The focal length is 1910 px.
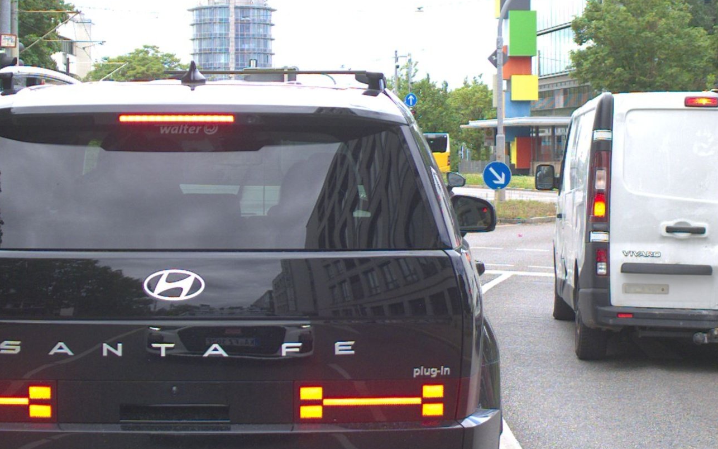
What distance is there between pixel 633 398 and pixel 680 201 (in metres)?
1.69

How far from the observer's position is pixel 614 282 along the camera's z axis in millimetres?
13014

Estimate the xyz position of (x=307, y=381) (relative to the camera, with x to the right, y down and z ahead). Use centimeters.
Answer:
(-14, 43, 522)

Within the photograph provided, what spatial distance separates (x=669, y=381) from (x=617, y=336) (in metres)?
0.76

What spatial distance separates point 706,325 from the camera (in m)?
12.9

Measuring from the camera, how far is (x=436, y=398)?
17.5 ft

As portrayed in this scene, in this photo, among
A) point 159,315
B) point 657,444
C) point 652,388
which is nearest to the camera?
point 159,315

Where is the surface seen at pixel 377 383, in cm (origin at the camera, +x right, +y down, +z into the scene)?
(5, 42, 517)

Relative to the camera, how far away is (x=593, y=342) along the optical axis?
45.4 feet

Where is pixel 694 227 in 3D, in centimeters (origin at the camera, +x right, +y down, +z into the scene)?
(227, 2, 1298)

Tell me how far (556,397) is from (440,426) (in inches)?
261

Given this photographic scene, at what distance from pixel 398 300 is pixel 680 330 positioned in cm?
804

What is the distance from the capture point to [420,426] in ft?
17.3

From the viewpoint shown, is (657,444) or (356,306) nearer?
(356,306)

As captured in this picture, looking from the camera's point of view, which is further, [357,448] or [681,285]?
[681,285]

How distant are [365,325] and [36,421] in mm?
942

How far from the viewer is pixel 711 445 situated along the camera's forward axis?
1004 cm

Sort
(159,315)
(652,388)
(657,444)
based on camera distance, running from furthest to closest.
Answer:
1. (652,388)
2. (657,444)
3. (159,315)

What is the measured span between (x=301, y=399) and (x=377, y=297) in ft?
1.12

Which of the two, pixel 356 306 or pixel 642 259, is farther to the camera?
pixel 642 259

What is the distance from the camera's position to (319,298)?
5619mm

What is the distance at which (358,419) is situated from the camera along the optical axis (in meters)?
5.11

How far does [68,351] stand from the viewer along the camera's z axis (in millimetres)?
5170
